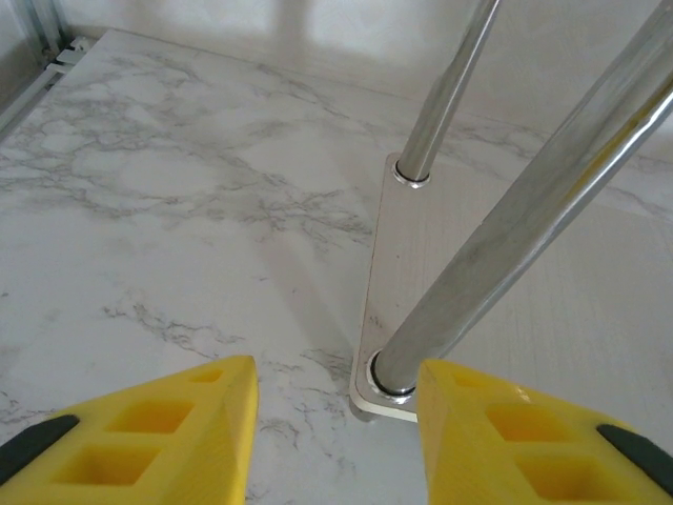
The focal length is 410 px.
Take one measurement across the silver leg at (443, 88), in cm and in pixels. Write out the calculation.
Actual span ≈ 1.8 cm
Edges: (434, 84), (460, 95)
Span in pixels = √((460 - 434)² + (95 - 84)²) = 28 px
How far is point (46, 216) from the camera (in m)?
0.315
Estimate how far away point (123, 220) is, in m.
0.325
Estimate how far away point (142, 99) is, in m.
0.408
